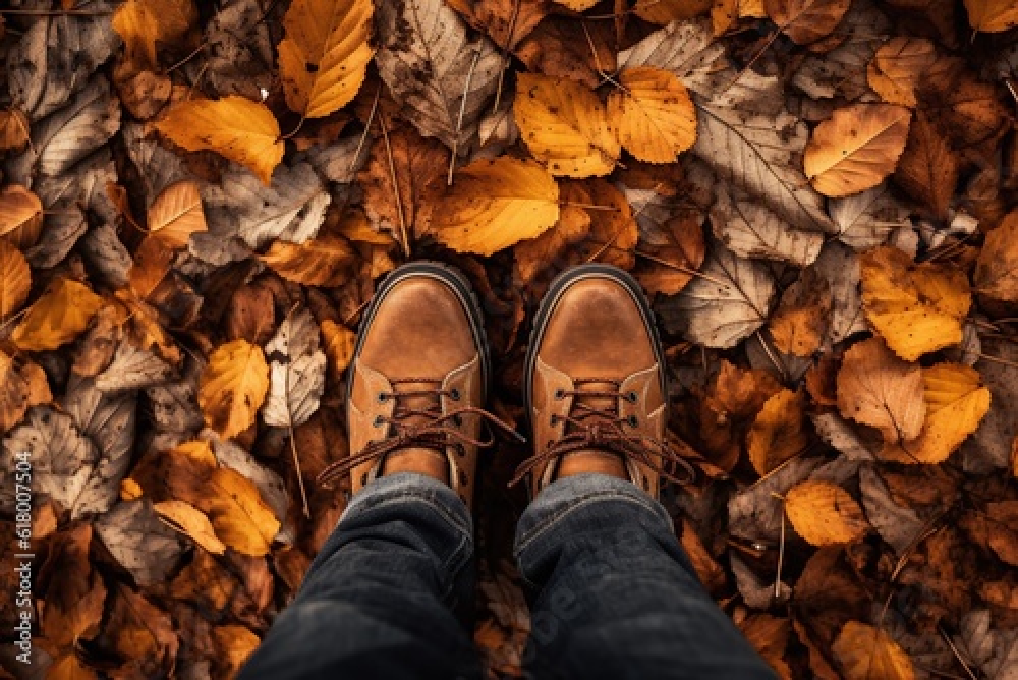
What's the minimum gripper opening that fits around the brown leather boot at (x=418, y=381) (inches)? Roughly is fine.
4 inches
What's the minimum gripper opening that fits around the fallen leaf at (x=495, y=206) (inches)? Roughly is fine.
3 inches
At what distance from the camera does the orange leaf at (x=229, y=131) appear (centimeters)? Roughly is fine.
68 centimeters
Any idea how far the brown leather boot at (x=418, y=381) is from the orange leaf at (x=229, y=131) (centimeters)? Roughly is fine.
25 centimeters
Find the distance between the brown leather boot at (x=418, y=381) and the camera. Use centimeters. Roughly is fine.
74 centimeters
